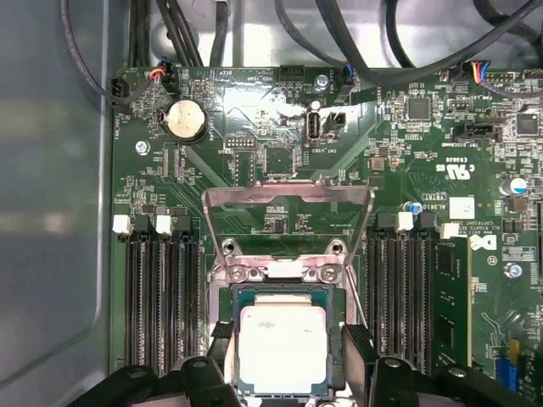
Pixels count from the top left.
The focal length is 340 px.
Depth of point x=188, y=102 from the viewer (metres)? I'd estimate 0.174 metres.
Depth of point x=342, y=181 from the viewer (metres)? I'd estimate 0.179 metres.
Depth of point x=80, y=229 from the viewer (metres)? I'd estimate 0.155 metres.
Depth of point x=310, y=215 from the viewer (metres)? I'd estimate 0.178 metres.
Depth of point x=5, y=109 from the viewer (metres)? I'd estimate 0.111 metres.
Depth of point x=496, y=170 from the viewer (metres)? I'd estimate 0.178 metres.
